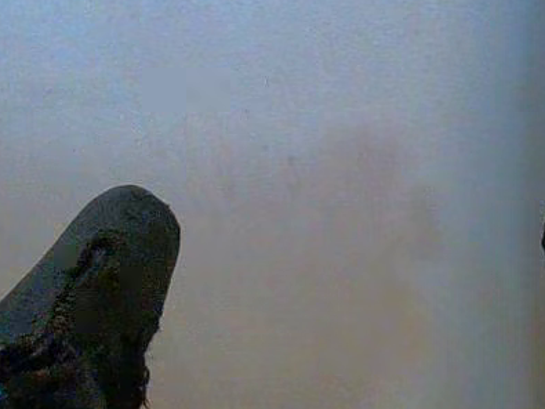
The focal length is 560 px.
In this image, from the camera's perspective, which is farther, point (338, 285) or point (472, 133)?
point (338, 285)

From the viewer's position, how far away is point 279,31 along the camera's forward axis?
0.282 m

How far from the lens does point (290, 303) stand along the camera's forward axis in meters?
0.414

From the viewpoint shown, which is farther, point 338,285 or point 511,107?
point 338,285

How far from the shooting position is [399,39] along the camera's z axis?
0.275 metres

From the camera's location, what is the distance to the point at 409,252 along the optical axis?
0.368 metres

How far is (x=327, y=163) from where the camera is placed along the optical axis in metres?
0.331

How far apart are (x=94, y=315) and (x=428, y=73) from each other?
25.0 cm

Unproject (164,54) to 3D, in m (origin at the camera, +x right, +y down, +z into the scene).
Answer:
(-0.057, -0.079, 0.299)

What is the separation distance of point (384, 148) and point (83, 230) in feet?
0.841

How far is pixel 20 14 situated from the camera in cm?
29.5

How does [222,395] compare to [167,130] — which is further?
[222,395]

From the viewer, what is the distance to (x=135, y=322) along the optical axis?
0.274ft

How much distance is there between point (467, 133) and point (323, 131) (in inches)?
3.17

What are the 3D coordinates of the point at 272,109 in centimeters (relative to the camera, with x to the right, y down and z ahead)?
(0.0, -5.3, 31.3)

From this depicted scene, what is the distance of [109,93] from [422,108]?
0.174 metres

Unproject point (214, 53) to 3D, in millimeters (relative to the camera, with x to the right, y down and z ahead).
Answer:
(-30, -79, 295)

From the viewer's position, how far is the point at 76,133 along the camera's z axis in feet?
1.115

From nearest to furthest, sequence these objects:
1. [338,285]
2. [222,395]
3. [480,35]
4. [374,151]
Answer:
[480,35], [374,151], [338,285], [222,395]

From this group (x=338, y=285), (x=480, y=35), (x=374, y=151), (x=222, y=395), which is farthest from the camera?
(x=222, y=395)

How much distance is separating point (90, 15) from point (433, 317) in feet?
0.978

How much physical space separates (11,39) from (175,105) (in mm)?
91

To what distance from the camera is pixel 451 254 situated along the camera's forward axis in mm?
364
